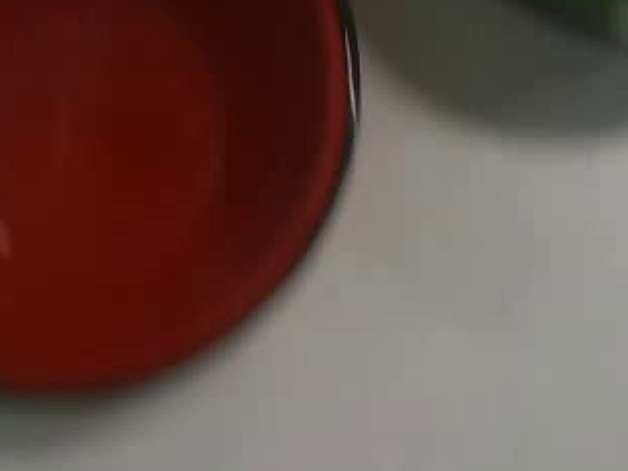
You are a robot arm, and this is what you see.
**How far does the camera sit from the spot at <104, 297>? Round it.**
36 cm

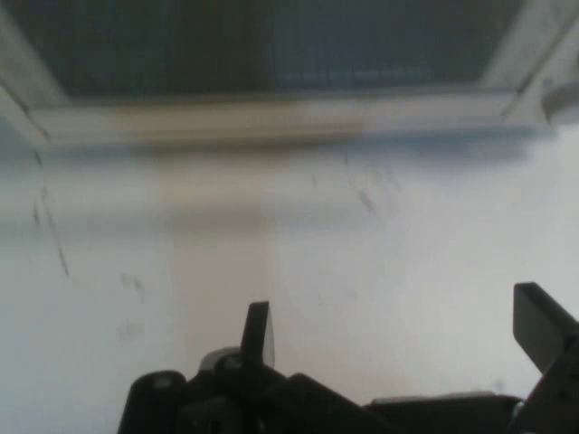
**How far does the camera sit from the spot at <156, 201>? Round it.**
47 cm

